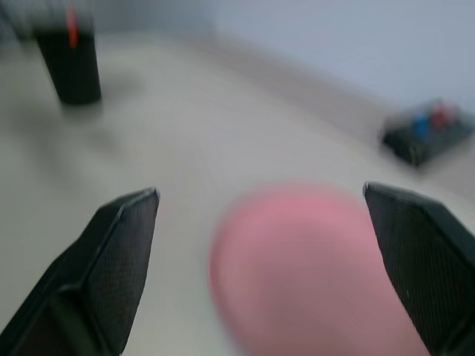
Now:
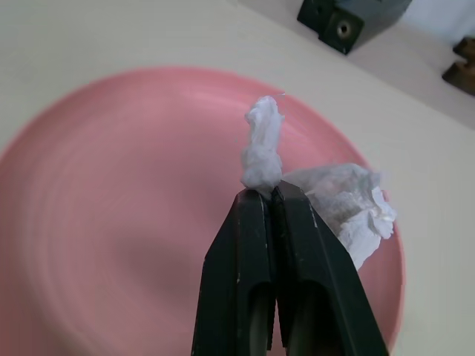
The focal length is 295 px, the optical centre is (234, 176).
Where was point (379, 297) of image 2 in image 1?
out of view
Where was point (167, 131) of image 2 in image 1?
[277, 222]
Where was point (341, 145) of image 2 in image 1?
hidden
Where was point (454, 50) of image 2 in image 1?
out of view
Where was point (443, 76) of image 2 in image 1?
out of view
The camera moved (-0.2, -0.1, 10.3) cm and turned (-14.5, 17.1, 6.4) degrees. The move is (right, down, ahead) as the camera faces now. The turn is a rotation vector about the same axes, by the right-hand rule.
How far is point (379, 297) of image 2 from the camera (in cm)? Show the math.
In image 1: out of view, so can't triangulate
Estimated depth: about 14.3 cm
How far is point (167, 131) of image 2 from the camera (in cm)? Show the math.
In image 1: (277, 222)
Lens distortion: small
Without the rotation = (277, 222) rotated by (14.5, -17.1, -6.4) degrees = (189, 146)
Disparity in x = 189 - 167 = 22 px
Pixels from centre = 189 - 234 = -45 px
Depth = (focal length * move right - pixels from centre * move ahead) / disparity = (295 * (-0.2) - (-45) * 10.3) / 22 = (-59 - (-463.5)) / 22 = 404.5 / 22 = 18.4 cm
